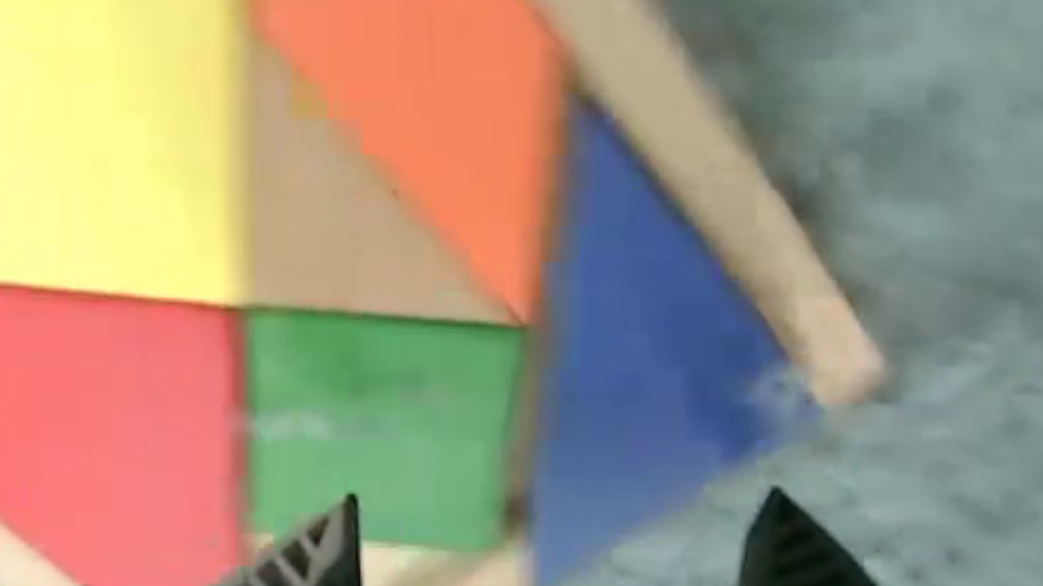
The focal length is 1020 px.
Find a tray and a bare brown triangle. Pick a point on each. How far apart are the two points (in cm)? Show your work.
Tray: pixel (694, 137), depth: about 11.0 cm
Bare brown triangle: pixel (348, 204), depth: about 11.6 cm
Offset across the image: about 3.9 cm
Depth offset = 11.6 - 11.0 = 0.6 cm
Distance = sqrt(offset across the image^2 + depth offset^2) = sqrt(3.9^2 + 0.6^2) = 3.9 cm
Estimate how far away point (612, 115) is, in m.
0.110
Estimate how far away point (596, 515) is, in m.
0.142
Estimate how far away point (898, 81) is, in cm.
10.5
